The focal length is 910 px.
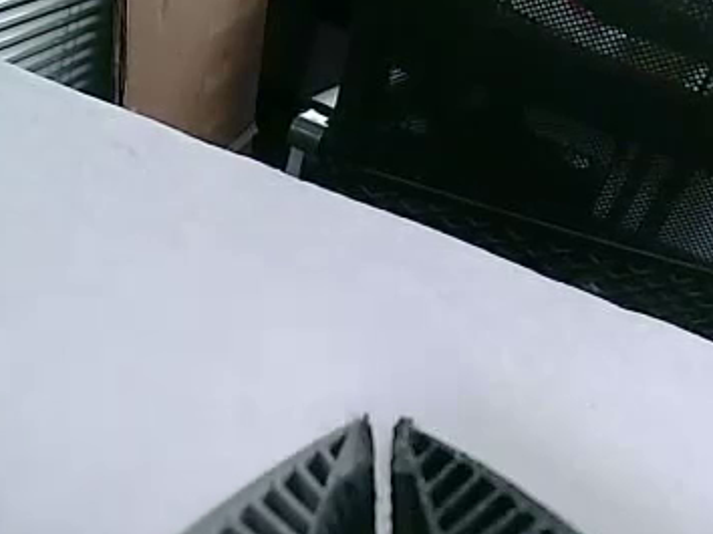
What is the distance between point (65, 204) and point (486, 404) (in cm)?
17.4

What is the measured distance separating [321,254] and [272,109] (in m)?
1.057

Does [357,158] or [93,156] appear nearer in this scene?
[93,156]

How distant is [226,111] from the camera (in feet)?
4.207

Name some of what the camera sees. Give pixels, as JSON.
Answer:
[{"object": "black mesh rack", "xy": [687, 85]}]

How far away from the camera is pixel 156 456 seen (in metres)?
0.265

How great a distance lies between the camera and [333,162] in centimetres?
71.7

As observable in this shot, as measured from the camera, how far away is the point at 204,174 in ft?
1.310

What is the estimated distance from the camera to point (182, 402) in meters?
0.286

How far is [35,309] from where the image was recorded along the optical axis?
301 mm

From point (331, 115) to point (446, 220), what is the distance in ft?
0.421

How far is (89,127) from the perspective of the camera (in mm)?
402

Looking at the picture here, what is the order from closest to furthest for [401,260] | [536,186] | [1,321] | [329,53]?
[1,321]
[401,260]
[536,186]
[329,53]

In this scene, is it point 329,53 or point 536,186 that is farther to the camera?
point 329,53

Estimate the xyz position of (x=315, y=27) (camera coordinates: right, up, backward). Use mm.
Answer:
(-60, 354, -1354)

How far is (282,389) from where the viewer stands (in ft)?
0.995

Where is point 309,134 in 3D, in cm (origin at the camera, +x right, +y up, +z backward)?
(-3.8, 10.7, -73.5)

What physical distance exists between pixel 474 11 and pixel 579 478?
0.360 meters
